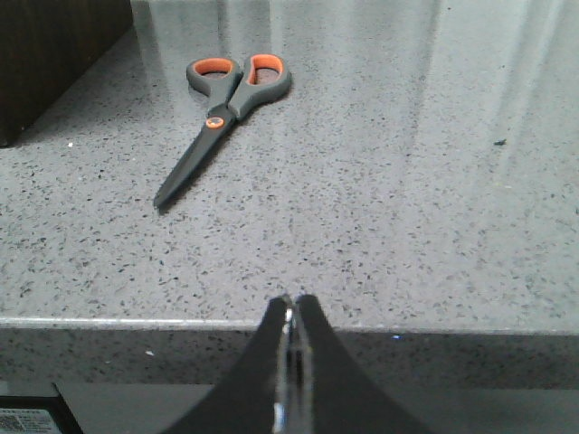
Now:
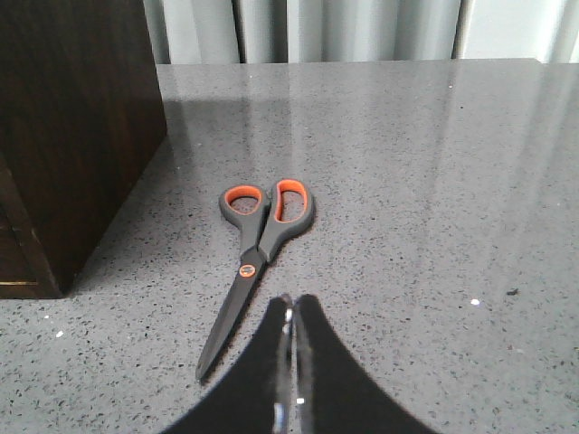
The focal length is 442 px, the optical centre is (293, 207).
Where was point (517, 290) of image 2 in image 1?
[505, 141]
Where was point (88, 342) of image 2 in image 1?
[33, 182]
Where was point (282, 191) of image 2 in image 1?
[257, 67]
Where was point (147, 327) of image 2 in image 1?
[102, 170]
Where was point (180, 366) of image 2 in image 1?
[137, 200]
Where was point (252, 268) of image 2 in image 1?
[220, 120]
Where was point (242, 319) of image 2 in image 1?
[208, 165]
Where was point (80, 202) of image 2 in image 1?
[25, 46]
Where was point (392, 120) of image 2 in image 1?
[376, 17]
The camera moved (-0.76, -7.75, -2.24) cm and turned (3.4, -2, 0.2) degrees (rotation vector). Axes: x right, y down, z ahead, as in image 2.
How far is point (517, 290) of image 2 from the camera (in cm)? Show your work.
Same point in image 1: (505, 141)
Lens distortion: small
Without the rotation = (505, 141) rotated by (-3.4, 2, -0.2) degrees = (523, 166)
Disparity in y = 166 - 290 = -124 px
Pixels from centre = 166 - 207 = -41 px
Depth = (focal length * move down - pixels from centre * move ahead) / disparity = (442 * (-7.75) - (-41) * (-2.24)) / (-124) = (-3425.5 - 91.84) / (-124) = -3517.34 / (-124) = 28.4 cm
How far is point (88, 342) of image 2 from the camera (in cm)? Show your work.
Same point in image 1: (33, 182)
Lens distortion: small
Without the rotation = (33, 182) rotated by (-3.4, 2, -0.2) degrees = (54, 209)
Disparity in y = 209 - 342 = -133 px
Pixels from centre = 209 - 207 = 2 px
Depth = (focal length * move down - pixels from centre * move ahead) / disparity = (442 * (-7.75) - 2 * (-2.24)) / (-133) = (-3425.5 - (-4.48)) / (-133) = -3421.02 / (-133) = 25.7 cm
